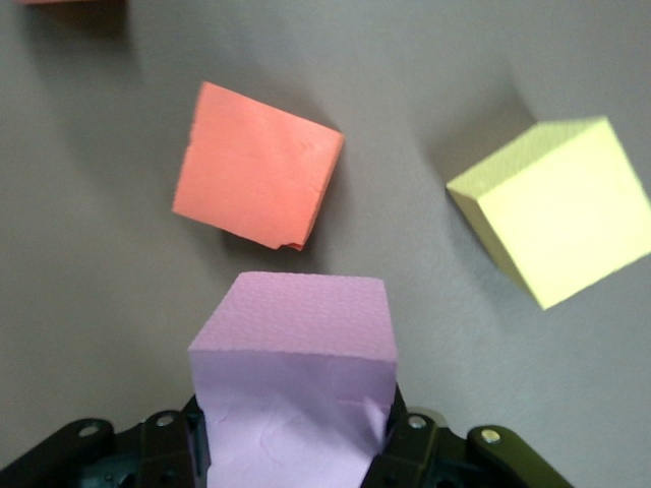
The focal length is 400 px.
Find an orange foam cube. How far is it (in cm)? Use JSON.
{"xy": [258, 165], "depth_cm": 17.1}
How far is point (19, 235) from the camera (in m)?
0.247
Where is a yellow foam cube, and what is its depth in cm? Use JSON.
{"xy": [556, 207], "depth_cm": 16.9}
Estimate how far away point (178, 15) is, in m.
0.210
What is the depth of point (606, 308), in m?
0.242
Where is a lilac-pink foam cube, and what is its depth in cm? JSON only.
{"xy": [295, 356], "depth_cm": 10.8}
